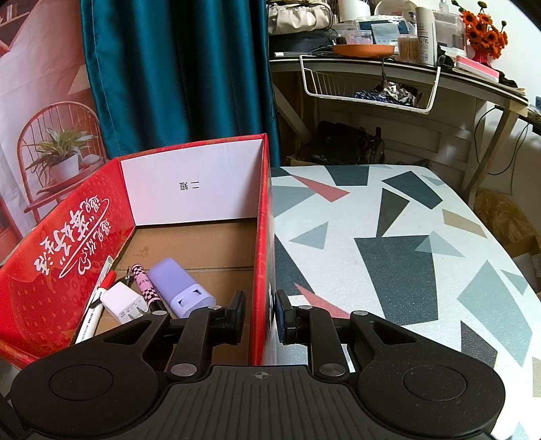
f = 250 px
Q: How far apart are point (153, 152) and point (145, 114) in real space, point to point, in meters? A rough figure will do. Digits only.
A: 0.25
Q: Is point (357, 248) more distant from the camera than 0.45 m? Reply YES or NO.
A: NO
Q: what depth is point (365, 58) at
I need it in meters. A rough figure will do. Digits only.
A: 0.44
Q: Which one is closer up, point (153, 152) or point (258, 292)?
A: point (258, 292)
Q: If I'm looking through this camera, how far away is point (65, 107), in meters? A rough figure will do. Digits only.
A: 0.70
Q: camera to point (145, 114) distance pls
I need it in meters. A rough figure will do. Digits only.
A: 0.48
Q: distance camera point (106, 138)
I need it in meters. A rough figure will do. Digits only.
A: 0.50
